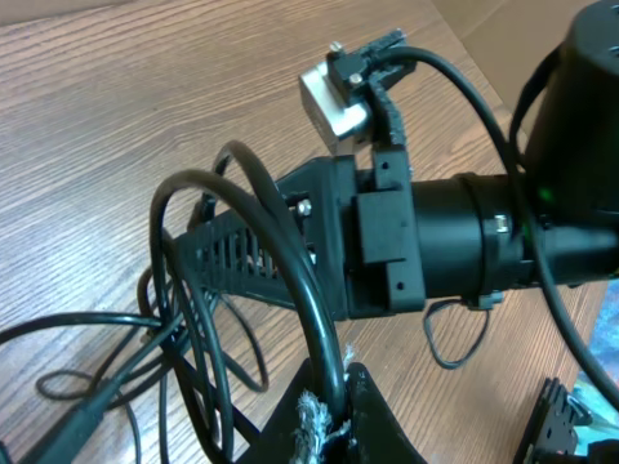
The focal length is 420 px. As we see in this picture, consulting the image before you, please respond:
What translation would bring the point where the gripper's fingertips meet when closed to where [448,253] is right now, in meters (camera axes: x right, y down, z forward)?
(0.051, -0.025, 0.075)

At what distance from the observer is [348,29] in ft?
2.210

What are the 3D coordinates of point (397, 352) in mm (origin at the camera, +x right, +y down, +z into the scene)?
(109, 148, 506)

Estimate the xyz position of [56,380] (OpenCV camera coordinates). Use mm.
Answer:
(-199, 118, 343)

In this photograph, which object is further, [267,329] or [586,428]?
[586,428]

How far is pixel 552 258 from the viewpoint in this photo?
172 mm

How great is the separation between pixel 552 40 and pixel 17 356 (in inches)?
35.84

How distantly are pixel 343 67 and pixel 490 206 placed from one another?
9.0 centimetres

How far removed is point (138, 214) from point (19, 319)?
0.128 m

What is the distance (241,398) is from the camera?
403 mm

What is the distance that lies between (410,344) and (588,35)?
445mm

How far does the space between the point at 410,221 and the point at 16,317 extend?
0.338 metres

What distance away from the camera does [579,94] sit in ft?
0.417

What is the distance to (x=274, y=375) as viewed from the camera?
42.6cm

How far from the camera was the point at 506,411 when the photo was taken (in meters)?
0.556

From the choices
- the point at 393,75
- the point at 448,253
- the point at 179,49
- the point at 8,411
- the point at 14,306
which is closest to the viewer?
the point at 448,253

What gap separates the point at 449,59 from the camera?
0.797m

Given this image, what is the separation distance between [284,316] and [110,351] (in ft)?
0.547

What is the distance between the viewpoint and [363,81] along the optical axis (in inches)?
7.45

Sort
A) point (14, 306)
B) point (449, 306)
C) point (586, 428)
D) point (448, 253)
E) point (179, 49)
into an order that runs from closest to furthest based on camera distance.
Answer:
point (448, 253), point (14, 306), point (179, 49), point (449, 306), point (586, 428)

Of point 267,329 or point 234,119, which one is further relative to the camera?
point 234,119

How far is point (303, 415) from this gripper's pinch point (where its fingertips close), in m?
0.029

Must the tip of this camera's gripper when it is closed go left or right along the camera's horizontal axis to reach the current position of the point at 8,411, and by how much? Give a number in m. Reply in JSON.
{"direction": "left", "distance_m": 0.228}

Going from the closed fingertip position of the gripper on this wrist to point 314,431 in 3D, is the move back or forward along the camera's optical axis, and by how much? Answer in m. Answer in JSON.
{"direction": "back", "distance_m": 0.028}

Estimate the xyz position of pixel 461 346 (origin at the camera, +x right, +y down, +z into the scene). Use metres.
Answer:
(0.208, 0.156, 0.557)

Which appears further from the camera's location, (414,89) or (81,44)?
(414,89)

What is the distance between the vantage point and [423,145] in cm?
66.7
